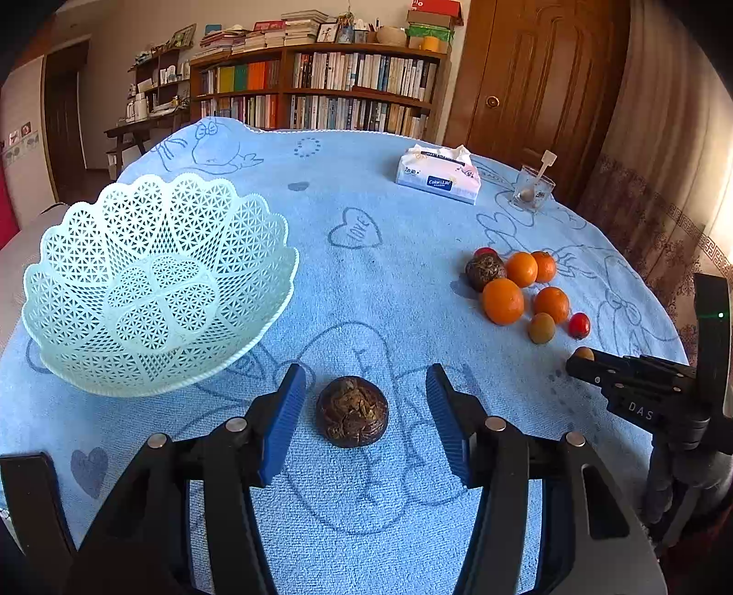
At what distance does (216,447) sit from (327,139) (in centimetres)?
54.4

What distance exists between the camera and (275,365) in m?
0.172

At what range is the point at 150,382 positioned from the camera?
12.5 cm

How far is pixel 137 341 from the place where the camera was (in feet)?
0.494

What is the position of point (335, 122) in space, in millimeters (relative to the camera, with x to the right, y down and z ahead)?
(-149, -925, 1260)

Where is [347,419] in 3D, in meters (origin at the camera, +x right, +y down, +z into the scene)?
(-0.008, 0.060, 0.133)

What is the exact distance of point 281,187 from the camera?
13.51 inches

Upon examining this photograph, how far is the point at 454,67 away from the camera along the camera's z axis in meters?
0.996

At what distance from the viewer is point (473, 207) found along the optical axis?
0.386 meters

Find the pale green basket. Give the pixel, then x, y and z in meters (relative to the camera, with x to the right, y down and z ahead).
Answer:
(155, 284), at (-0.169, -0.013, 0.183)

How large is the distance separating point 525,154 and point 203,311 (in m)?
1.565

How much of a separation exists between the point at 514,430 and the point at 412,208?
32.1cm

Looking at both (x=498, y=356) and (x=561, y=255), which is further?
(x=561, y=255)

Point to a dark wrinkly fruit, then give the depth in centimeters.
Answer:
(352, 410), 13.4 centimeters

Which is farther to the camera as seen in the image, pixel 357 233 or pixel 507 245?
pixel 507 245

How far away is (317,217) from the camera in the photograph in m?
0.302

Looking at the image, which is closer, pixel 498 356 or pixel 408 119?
pixel 498 356

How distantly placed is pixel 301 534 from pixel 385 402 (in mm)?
86

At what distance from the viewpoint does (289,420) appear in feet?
0.308
